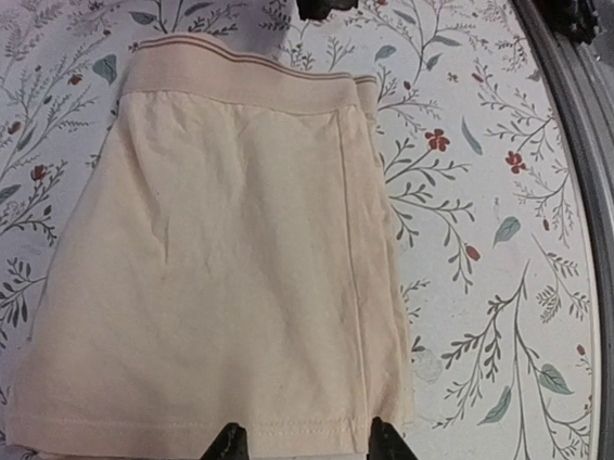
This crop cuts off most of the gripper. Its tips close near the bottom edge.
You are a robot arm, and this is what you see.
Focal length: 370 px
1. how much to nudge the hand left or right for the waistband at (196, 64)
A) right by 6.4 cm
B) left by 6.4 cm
B) left by 6.4 cm
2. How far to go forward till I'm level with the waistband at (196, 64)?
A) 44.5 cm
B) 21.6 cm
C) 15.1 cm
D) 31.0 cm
C) 15.1 cm
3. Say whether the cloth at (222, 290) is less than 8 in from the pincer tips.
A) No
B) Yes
B) Yes
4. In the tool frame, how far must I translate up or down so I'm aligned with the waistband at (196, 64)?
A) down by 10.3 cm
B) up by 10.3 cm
B) up by 10.3 cm
